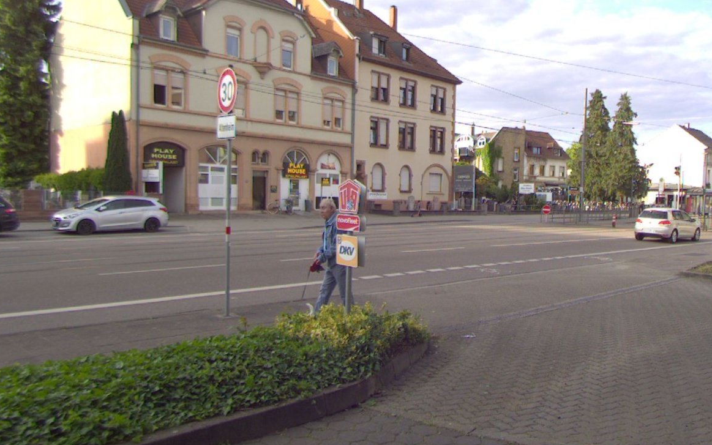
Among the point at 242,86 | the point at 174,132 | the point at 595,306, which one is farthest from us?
the point at 242,86

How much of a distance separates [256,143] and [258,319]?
1270 inches

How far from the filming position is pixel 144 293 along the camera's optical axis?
10667 millimetres

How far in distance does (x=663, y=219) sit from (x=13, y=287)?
23.6 m

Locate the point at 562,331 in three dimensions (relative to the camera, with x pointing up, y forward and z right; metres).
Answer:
(-1.35, 7.50, 2.66)

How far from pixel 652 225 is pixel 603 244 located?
15.9 feet

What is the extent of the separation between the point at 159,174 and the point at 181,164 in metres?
2.79

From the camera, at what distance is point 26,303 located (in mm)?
9715

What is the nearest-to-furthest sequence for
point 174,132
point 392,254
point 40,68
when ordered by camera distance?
point 392,254
point 174,132
point 40,68

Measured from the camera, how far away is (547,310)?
29.3 feet

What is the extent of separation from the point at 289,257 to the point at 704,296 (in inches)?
383

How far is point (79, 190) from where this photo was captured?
109 ft

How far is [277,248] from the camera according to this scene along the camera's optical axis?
696 inches

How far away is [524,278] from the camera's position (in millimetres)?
12550

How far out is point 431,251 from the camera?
17820 millimetres

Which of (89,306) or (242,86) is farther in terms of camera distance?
(242,86)

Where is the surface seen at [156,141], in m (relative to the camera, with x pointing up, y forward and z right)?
(4.39, 35.64, -11.08)

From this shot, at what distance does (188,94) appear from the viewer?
36398 mm

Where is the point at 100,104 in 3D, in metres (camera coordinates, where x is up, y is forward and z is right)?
(6.50, 36.56, -14.44)

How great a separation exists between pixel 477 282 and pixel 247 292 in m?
4.51

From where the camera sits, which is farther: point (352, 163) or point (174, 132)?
point (352, 163)

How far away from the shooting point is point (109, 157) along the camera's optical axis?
3325 cm

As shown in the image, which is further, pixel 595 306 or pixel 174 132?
pixel 174 132
